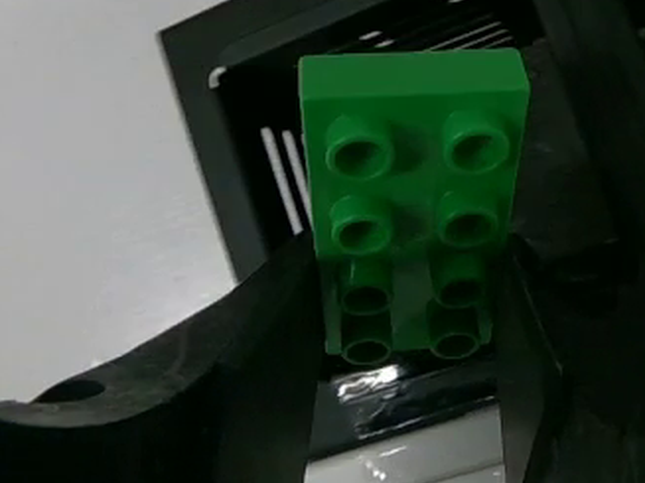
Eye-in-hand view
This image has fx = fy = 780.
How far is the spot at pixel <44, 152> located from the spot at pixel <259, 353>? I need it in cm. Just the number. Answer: 29.4
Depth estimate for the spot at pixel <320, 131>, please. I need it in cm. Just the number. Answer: 10.7
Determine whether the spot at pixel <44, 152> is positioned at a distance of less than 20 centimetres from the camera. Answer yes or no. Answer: No
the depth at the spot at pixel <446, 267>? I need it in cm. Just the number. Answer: 12.8
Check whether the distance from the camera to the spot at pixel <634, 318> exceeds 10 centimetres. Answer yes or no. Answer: Yes
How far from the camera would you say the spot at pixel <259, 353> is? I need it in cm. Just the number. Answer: 9.5
